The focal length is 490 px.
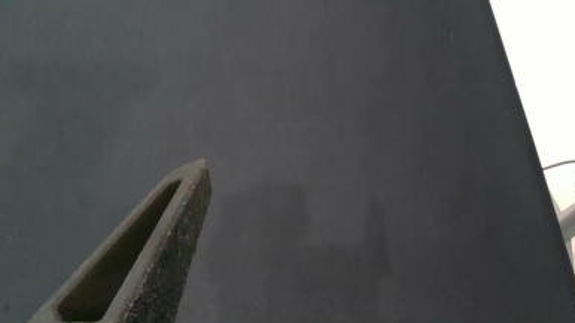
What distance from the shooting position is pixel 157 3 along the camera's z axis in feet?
1.540

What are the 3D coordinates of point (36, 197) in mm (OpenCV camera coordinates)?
(-178, 27, 371)

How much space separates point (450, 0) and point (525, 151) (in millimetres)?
186

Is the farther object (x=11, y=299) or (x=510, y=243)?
(x=510, y=243)

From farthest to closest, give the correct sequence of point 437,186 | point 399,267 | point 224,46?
point 224,46 → point 437,186 → point 399,267

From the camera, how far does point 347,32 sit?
18.49 inches

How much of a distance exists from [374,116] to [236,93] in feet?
0.396

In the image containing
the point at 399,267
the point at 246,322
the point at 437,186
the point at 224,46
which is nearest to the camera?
the point at 246,322

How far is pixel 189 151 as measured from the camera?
396mm

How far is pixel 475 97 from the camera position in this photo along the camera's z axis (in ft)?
1.446

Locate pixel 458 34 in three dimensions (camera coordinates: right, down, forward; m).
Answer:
(0.172, -0.128, 0.479)

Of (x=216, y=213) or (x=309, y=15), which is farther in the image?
(x=309, y=15)

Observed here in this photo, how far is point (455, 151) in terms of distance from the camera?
411 mm

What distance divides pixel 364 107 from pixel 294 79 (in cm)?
6.7

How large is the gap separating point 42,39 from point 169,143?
5.79 inches

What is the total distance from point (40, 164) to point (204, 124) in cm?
12.2

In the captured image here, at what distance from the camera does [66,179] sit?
1.244 feet

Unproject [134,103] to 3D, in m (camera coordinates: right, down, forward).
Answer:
(-0.121, -0.046, 0.416)

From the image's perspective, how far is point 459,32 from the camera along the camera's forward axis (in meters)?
0.480

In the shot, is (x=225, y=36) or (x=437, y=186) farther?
(x=225, y=36)

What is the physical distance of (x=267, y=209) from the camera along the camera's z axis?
1.234ft

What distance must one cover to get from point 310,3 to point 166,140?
0.656 ft

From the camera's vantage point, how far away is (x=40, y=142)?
1.291 feet
